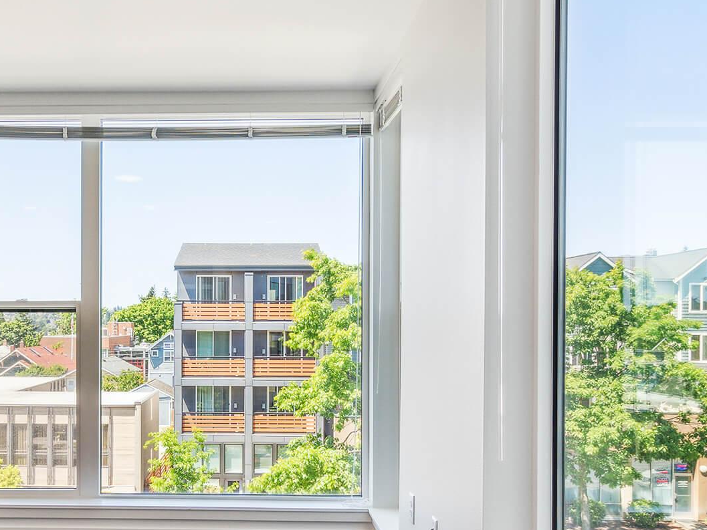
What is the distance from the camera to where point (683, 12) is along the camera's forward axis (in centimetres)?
159

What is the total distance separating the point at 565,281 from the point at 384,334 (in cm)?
202

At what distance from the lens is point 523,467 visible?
216 centimetres

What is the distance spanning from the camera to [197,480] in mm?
4132

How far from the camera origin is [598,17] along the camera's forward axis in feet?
6.48

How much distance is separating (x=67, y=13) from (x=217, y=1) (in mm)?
633

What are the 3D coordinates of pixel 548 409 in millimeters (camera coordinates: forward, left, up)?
(2151, -516, -401)

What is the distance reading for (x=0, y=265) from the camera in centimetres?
407

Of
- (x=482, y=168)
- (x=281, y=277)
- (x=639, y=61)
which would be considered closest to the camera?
(x=639, y=61)

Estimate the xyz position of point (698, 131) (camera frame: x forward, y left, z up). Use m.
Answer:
(1.53, -0.61, 0.23)

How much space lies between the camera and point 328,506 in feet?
13.6

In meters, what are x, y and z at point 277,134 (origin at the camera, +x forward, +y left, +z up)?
(4.30, 0.45, 0.72)

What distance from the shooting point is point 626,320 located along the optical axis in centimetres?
181

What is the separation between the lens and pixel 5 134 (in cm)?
408

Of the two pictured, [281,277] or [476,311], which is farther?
[281,277]

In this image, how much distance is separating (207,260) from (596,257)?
8.72 feet

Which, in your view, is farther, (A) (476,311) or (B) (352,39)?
(B) (352,39)

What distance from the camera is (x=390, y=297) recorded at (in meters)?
4.07

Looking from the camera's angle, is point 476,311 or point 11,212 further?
point 11,212

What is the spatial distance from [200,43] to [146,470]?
2.30 meters

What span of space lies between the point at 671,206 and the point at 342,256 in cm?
278

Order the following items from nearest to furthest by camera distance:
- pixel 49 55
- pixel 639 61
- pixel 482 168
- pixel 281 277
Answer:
pixel 639 61 → pixel 482 168 → pixel 49 55 → pixel 281 277

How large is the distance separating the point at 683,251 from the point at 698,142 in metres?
0.20
